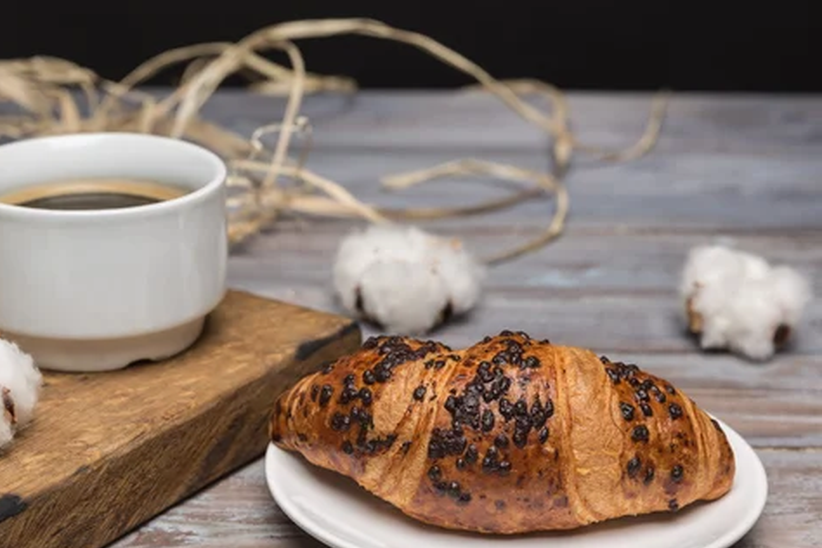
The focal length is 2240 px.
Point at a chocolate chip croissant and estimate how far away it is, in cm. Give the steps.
Pixel: (503, 432)
Endpoints: (274, 411), (732, 456)
Size in pixels = √((732 - 274)² + (456 - 411)²) = 460 px
Real size ≈ 13.9 cm
Depth = focal length · real size / size in pixels = 2240 · 13.9 / 460 = 67.7 cm
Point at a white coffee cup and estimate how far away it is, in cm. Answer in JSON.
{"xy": [80, 252], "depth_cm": 74.6}
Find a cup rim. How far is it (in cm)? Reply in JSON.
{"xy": [91, 212], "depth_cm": 73.9}
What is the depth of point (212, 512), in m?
0.74
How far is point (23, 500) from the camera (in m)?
0.67
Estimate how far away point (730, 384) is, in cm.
83.2
